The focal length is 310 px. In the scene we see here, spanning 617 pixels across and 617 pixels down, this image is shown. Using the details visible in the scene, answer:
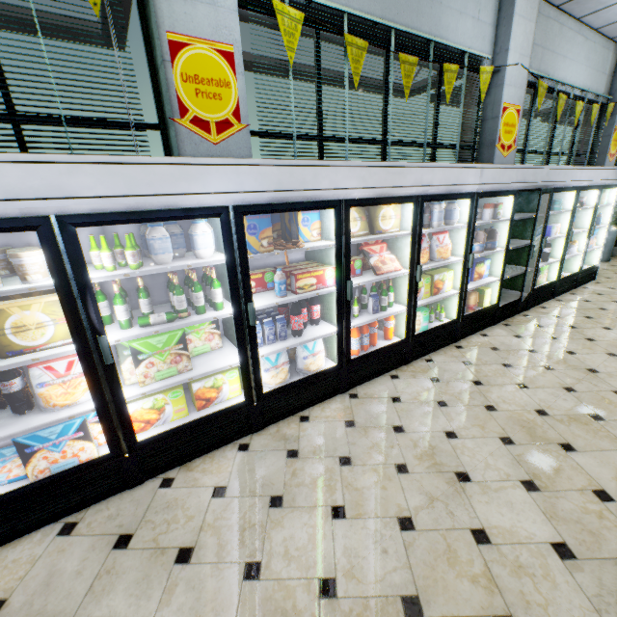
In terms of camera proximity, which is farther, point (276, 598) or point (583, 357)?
point (583, 357)

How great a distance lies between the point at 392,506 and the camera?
2.12 metres

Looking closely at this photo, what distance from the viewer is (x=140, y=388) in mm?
2299

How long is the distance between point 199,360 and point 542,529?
269 cm

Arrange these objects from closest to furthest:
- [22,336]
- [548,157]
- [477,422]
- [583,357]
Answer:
[22,336]
[477,422]
[583,357]
[548,157]

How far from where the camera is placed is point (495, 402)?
310cm

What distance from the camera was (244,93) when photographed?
9.50 feet

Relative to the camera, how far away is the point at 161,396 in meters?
2.51

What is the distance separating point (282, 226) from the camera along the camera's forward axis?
313 centimetres

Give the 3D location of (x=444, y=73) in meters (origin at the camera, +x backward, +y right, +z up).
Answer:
(-4.14, 1.83, 3.15)

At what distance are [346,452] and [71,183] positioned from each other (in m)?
2.65

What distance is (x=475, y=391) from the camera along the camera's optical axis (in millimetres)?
3279

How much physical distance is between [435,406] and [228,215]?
2621 mm

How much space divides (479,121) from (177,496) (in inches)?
265

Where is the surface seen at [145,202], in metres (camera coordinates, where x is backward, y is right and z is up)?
(-1.91, -1.01, 0.65)

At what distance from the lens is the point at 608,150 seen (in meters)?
7.70

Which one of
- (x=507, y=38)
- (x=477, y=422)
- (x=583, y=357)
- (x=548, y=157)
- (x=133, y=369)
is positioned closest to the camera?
(x=133, y=369)

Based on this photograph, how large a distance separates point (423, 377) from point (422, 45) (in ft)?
14.4

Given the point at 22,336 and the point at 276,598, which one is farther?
the point at 22,336

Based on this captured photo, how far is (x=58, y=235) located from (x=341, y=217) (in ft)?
6.66

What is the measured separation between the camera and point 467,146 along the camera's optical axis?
531cm

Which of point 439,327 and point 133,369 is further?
point 439,327

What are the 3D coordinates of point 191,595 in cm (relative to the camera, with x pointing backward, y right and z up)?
(-169, -64, -157)
